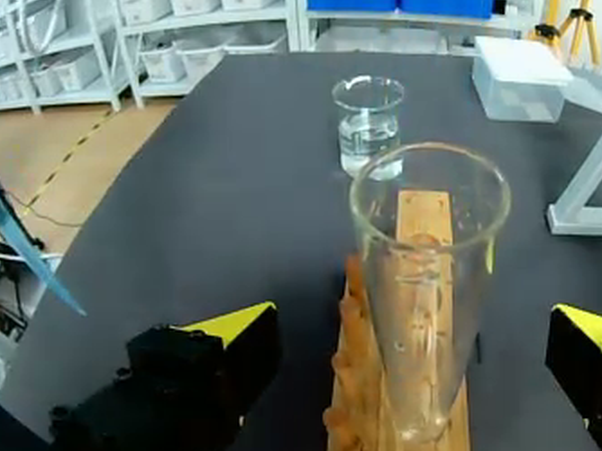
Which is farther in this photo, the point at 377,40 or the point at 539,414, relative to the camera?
the point at 377,40

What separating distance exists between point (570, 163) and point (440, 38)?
1.724 m

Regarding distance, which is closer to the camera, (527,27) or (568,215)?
(568,215)

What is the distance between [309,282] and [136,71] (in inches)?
97.55

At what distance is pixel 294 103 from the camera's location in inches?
19.33

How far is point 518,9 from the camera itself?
1.419 metres

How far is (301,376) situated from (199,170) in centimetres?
26.1

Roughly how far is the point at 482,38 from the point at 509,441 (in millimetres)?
481

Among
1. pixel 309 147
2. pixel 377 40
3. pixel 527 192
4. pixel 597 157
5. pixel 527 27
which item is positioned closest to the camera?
pixel 597 157

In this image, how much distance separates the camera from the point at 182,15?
1812 mm

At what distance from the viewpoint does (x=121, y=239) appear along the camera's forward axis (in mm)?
361

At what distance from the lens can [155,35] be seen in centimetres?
227.6

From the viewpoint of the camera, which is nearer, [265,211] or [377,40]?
[265,211]

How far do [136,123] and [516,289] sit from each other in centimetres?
235.7

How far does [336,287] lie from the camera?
285 mm

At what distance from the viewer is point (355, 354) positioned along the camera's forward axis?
234 mm

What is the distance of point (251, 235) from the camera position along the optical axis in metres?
0.338

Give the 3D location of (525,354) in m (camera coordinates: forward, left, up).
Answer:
(0.214, -0.143, -0.093)

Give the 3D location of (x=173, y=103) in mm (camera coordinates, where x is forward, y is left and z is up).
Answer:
(2252, 846, 721)

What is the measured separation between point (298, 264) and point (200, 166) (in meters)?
0.186

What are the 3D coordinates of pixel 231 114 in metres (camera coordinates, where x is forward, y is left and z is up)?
(0.495, 0.099, 0.144)

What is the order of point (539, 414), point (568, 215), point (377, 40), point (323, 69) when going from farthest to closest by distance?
1. point (377, 40)
2. point (323, 69)
3. point (568, 215)
4. point (539, 414)

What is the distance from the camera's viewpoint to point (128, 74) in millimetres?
2174
